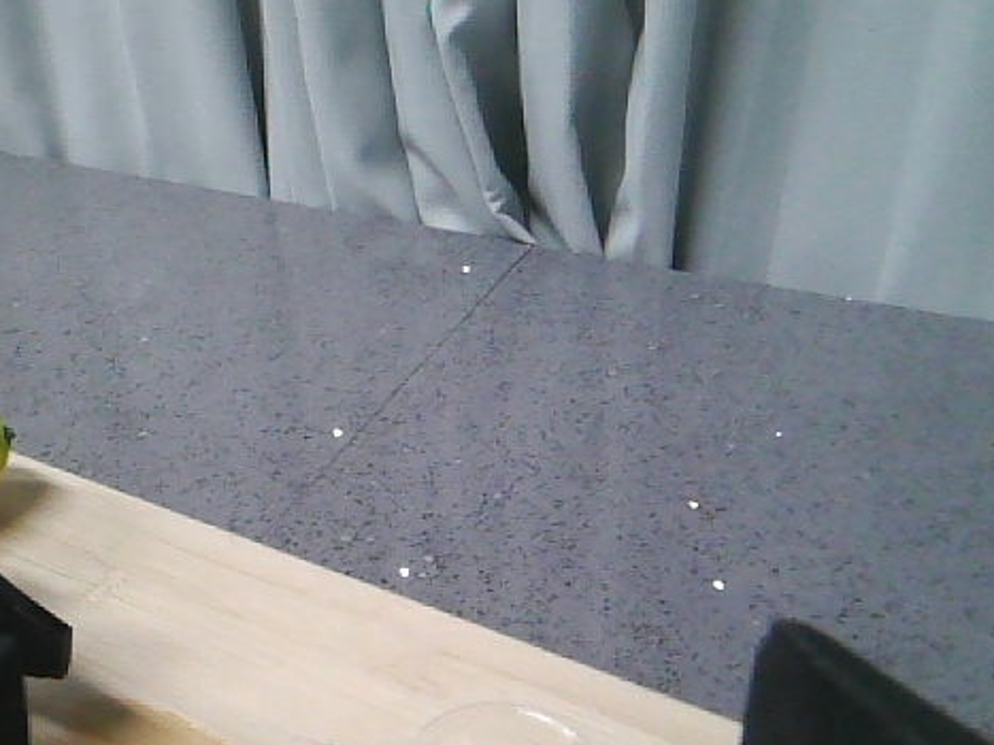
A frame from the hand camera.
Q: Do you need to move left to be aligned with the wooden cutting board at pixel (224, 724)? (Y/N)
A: Y
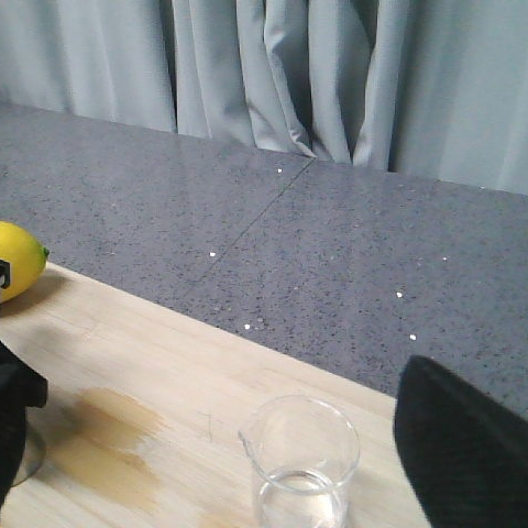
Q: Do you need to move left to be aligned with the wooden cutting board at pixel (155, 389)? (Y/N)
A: Y
